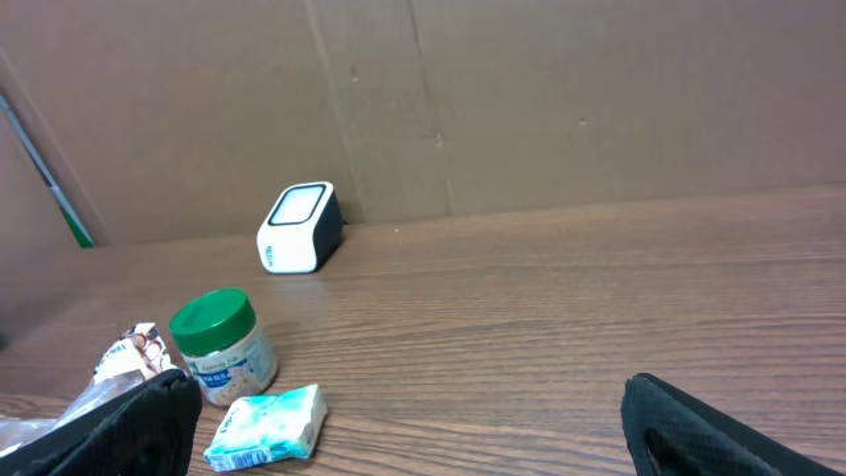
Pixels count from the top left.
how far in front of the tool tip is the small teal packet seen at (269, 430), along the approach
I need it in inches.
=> Approximately 5.7 in
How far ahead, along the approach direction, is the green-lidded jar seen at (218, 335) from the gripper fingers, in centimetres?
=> Approximately 20.7 cm
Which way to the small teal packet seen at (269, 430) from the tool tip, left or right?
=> Left
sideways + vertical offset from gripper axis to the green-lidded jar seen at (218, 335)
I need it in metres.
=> 0.163 m left, 0.144 m down
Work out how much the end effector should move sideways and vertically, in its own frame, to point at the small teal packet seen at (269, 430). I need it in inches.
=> 4.2 in left, 7.0 in down
